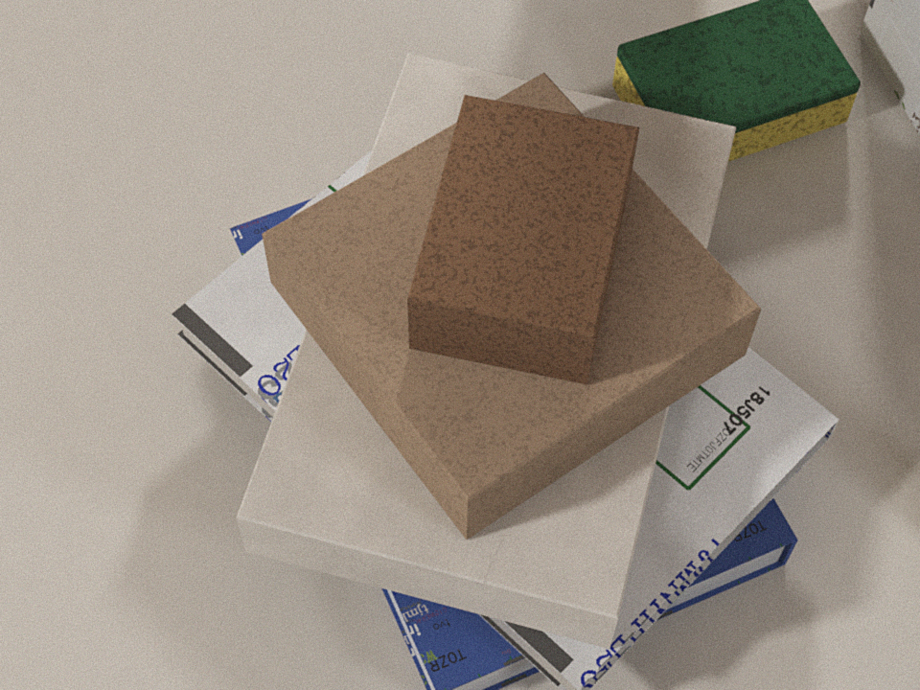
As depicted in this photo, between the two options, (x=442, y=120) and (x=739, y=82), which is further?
(x=739, y=82)

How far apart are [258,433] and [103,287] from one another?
9.1 centimetres

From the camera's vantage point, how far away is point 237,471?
603 mm

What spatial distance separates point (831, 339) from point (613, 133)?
168 mm

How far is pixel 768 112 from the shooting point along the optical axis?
65.1 centimetres

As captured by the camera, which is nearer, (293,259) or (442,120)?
(293,259)

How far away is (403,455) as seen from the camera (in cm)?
52.5

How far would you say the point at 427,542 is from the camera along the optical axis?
20.21 inches

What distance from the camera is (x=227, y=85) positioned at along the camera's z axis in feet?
2.260

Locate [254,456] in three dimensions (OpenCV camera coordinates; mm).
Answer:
(-77, 42, 606)

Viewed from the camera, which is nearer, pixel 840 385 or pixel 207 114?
pixel 840 385

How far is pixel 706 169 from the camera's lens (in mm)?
583

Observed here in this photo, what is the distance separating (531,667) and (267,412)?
131 mm

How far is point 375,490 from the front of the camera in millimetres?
522

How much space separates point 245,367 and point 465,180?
0.124m

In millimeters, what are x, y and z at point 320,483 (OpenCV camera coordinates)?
(-45, 45, 523)

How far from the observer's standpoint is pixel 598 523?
517 millimetres
